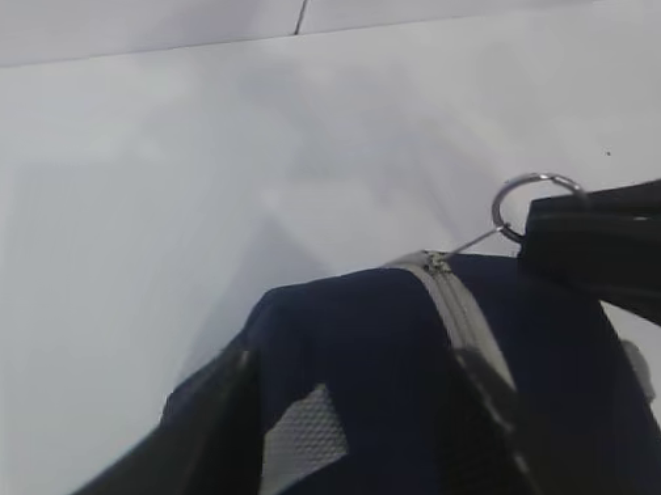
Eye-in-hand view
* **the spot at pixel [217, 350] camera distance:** 0.403 meters
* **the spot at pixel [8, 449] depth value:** 0.349 meters
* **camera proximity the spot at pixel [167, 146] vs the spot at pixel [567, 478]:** the spot at pixel [567, 478]
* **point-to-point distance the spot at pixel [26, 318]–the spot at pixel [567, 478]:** 0.366 meters
